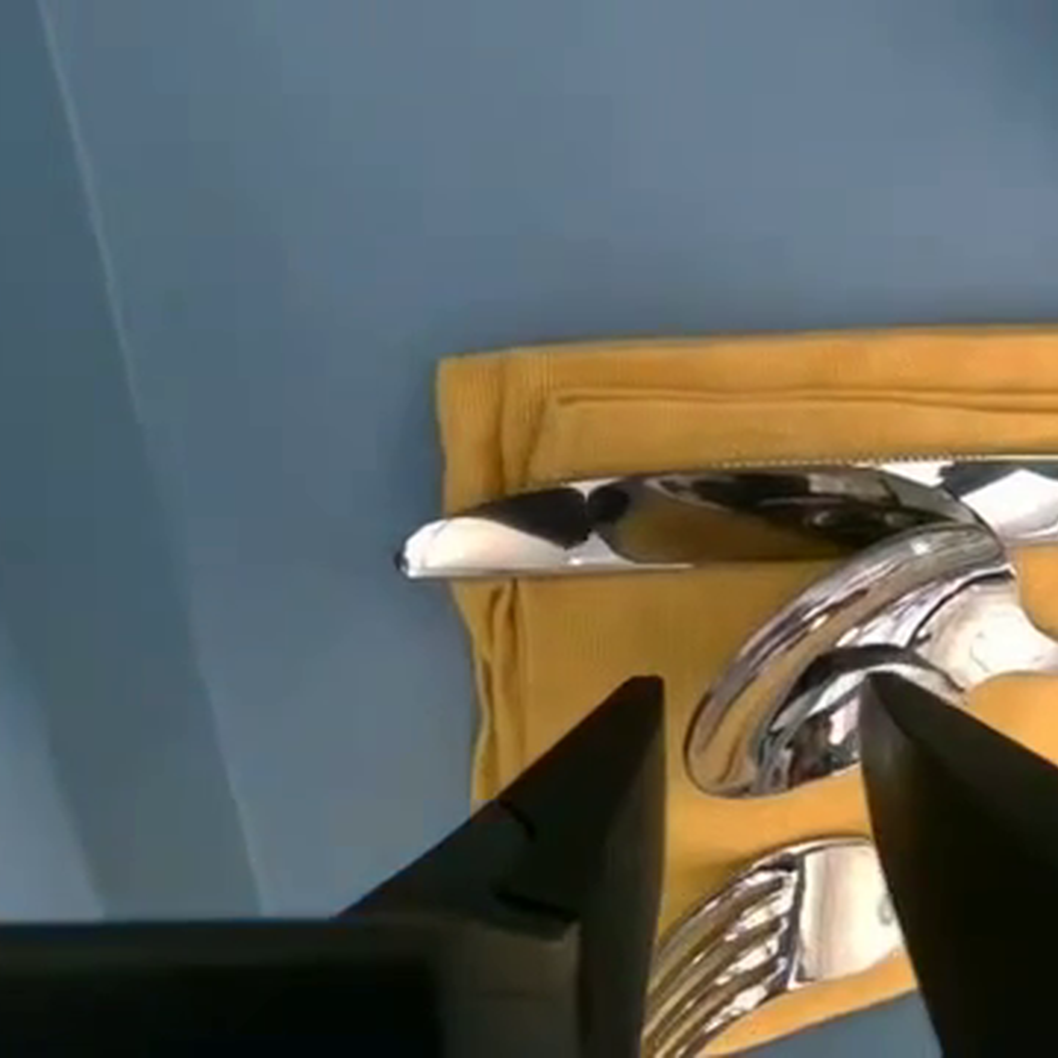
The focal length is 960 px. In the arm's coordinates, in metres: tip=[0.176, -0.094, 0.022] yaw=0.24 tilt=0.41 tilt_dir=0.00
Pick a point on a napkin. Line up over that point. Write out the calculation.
Napkin: at (603, 415)
Where the gripper would land: (733, 681)
Offset right in the picture ~ -0.014 m
Offset up in the picture ~ 0.034 m
Picture right, in the arm's axes = (cos(yaw), sin(yaw)) = (cos(0.24), sin(0.24)) = (0.971, 0.238)
Picture up, in the arm's axes = (-sin(yaw), cos(yaw)) = (-0.238, 0.971)
Move = offset right * picture right + offset up * picture up = -0.014 * (0.971, 0.238) + 0.034 * (-0.238, 0.971) = (-0.022, 0.030) m
Target = tip + move = (0.176, -0.094) + (-0.022, 0.030) = (0.154, -0.064) m
Length of the move = sqrt((-0.022)**2 + 0.030**2) = 0.037 m
Lined up to begin with (within 0.02 m)? 0.037 >= 0.02, so no
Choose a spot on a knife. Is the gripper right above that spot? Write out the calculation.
Knife: at (894, 509)
Where the gripper would land: (733, 681)
Offset right in the picture ~ 0.022 m
Offset up in the picture ~ 0.018 m
Picture right, in the arm's axes = (cos(yaw), sin(yaw)) = (cos(0.24), sin(0.24)) = (0.971, 0.238)
Picture up, in the arm's axes = (-sin(yaw), cos(yaw)) = (-0.238, 0.971)
Move = offset right * picture right + offset up * picture up = 0.022 * (0.971, 0.238) + 0.018 * (-0.238, 0.971) = (0.017, 0.023) m
Target = tip + move = (0.176, -0.094) + (0.017, 0.023) = (0.193, -0.071) m
Length of the move = sqrt(0.017**2 + 0.023**2) = 0.029 m
Lined up (within 0.02 m)? 0.029 >= 0.02, so no
